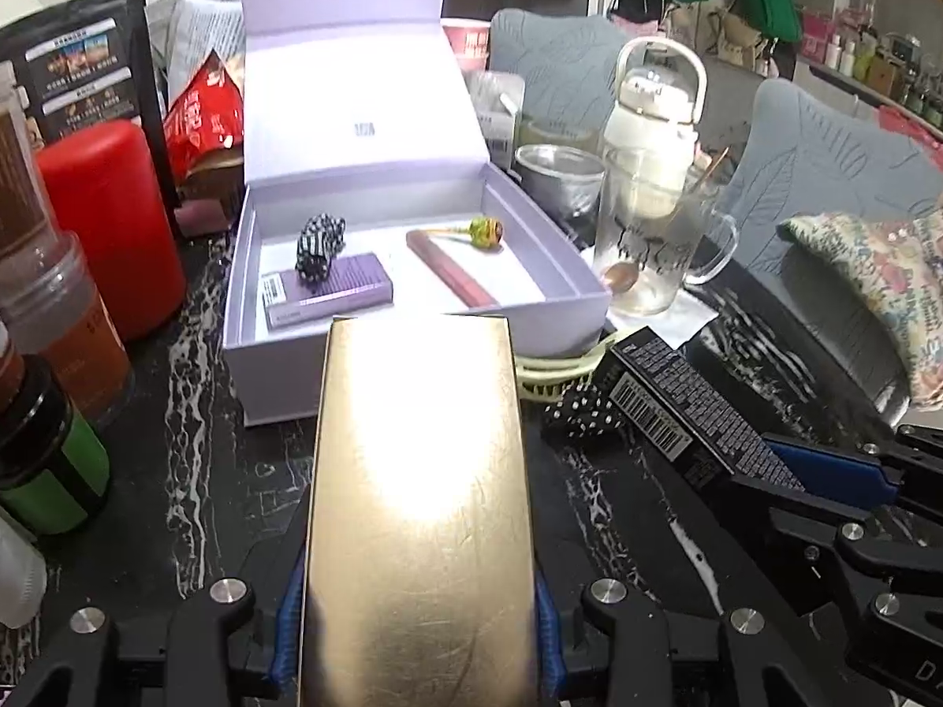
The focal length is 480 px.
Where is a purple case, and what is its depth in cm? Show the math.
Location: (326, 300)
Endpoints: (263, 303), (388, 275)
Apparent size = sqrt((388 - 263)**2 + (303 - 275)**2) = 128 px
True size ~ 9.1 cm
Depth = focal length * true size / apparent size = 480 * 9.1 / 128 = 34.1 cm
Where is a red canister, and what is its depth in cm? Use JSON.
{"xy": [115, 225], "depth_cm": 26.8}
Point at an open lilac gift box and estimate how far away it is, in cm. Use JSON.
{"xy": [349, 122], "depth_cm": 40.4}
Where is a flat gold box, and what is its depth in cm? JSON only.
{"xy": [419, 532], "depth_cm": 8.7}
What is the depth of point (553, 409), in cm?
25.4
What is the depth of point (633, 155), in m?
0.315
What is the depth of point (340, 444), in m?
0.097
